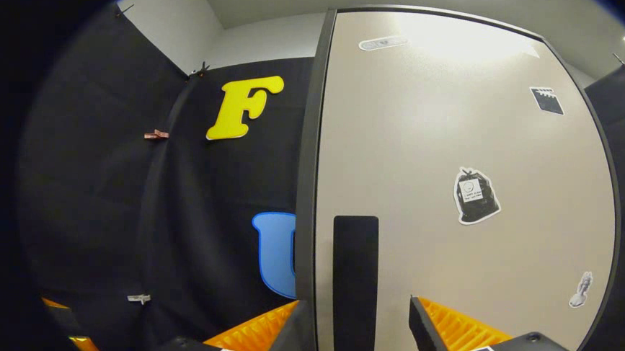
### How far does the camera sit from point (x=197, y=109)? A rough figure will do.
Approximately 85cm.

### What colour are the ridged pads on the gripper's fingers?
The ridged pads are orange.

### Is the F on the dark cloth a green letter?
No, it's yellow.

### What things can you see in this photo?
A pale door with stickers, cutout letters, clips, dark curtains, gripper fingers

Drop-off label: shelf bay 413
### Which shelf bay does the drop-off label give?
Bay 413

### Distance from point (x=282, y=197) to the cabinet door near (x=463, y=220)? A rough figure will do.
Approximately 57cm.

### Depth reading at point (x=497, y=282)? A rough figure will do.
Approximately 12cm.

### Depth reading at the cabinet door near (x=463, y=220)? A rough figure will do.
Approximately 15cm.

